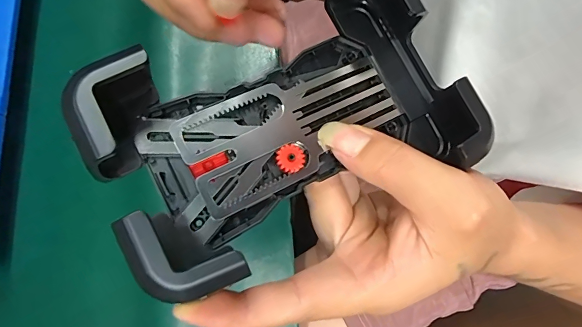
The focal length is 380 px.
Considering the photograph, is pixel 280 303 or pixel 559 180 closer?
pixel 280 303

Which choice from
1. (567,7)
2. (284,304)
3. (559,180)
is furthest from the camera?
(559,180)

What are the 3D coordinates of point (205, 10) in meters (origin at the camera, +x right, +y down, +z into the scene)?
(-0.033, -0.058, 0.146)

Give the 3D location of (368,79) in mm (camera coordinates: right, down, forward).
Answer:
(36, -39, 176)

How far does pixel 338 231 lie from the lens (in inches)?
6.52

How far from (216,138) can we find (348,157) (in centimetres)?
5.4

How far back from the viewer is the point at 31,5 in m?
0.326

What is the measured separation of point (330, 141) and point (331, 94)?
0.93 inches

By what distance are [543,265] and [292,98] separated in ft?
0.491

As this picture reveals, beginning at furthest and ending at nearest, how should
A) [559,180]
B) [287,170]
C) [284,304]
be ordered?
[559,180] → [287,170] → [284,304]

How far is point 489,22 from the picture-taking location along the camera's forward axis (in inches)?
9.84

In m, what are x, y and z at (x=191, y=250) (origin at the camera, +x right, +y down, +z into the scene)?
(-0.037, 0.032, 0.143)

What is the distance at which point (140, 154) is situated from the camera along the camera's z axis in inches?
5.82

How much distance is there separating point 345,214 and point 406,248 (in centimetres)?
3.0

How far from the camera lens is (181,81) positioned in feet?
1.109

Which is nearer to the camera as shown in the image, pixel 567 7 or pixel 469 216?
pixel 469 216

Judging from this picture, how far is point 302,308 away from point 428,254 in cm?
5.3

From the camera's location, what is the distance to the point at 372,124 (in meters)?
0.172

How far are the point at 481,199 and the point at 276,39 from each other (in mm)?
109

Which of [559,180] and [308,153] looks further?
[559,180]

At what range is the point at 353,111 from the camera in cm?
17.0

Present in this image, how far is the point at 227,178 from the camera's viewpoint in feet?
0.500

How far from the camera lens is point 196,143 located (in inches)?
6.04
